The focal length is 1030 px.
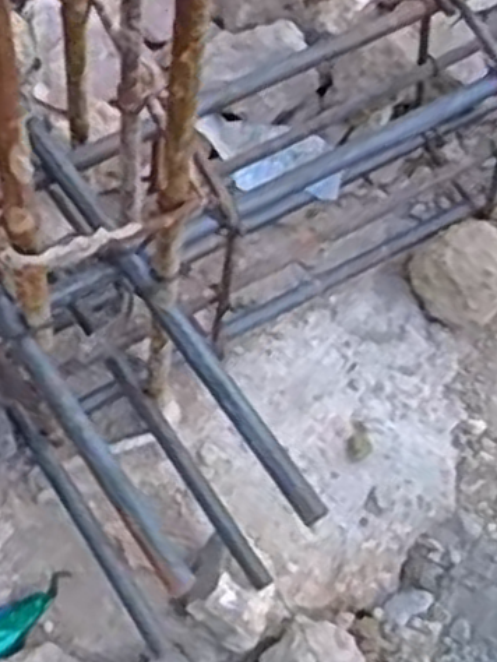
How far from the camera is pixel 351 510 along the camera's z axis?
0.513 metres

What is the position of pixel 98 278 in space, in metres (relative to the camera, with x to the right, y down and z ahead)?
(-0.057, -0.020, 0.390)

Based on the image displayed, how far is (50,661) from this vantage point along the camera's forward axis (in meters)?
0.462

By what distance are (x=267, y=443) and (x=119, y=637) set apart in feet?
0.576

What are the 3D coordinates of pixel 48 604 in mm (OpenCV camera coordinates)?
(-93, 126, 479)

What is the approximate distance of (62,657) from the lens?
46.5 cm

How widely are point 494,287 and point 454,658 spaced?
18.7 centimetres

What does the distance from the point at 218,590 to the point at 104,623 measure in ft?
0.234

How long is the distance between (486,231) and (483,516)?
0.493 feet

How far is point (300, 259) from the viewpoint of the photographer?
22.47 inches

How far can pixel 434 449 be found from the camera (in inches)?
20.99

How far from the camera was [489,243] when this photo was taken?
1.803 ft

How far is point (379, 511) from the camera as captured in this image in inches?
20.21

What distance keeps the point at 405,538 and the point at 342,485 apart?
0.131ft

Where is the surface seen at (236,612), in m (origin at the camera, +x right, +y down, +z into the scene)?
(-0.005, 0.121, 0.452)

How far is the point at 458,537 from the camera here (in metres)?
0.523

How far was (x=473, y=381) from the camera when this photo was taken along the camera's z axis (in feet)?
1.812

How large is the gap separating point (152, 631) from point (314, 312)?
0.192 metres
